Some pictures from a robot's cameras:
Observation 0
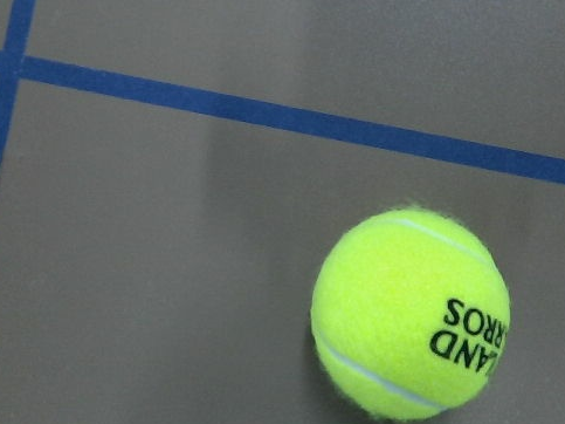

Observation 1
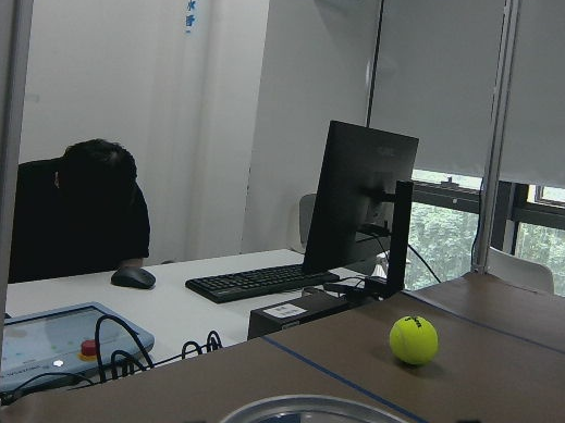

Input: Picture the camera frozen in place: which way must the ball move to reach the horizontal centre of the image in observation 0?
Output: left
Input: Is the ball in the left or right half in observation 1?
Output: right
